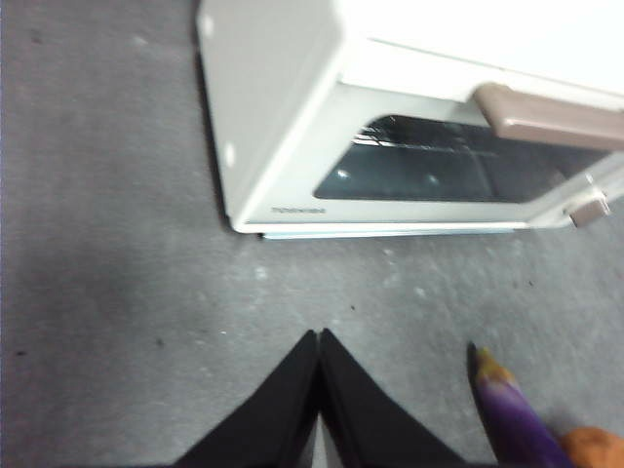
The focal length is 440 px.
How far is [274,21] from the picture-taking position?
0.765 ft

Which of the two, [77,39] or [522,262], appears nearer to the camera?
[77,39]

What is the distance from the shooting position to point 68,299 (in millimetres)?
274

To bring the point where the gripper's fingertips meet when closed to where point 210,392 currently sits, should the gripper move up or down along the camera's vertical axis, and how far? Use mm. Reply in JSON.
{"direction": "down", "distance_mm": 71}

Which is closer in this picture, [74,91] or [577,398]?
[74,91]

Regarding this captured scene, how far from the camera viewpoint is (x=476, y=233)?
0.449m

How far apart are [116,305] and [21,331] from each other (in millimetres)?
51

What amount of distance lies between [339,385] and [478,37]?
0.569 ft

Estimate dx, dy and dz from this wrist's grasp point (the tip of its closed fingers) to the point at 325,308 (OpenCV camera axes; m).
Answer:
(0.003, 0.029, 0.224)

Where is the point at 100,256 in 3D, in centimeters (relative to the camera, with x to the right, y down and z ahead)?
(-14.5, 1.5, 29.4)

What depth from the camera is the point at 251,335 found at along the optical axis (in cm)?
31.2

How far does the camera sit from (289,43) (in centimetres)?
21.7

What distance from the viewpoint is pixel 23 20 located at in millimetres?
357

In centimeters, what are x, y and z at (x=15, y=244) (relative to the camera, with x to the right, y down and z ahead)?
(-18.9, 0.6, 27.6)

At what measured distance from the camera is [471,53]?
0.199 m

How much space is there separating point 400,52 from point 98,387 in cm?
24.3

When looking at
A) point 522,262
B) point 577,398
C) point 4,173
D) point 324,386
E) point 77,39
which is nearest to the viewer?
point 324,386

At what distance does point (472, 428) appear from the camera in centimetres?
35.2

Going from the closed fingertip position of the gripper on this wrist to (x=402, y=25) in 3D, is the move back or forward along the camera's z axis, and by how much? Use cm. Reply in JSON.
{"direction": "forward", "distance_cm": 5.6}

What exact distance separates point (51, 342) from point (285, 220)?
16.3cm

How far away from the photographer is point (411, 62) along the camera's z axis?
195mm

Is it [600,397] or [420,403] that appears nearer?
[420,403]

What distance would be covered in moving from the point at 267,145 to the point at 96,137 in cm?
16.8

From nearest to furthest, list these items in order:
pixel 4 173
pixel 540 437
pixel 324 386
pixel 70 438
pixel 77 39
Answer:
1. pixel 324 386
2. pixel 70 438
3. pixel 4 173
4. pixel 540 437
5. pixel 77 39

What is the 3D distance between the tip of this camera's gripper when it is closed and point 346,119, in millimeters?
134

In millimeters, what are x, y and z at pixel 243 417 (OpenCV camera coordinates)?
(-14, 33, 80)

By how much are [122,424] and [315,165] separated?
0.610ft
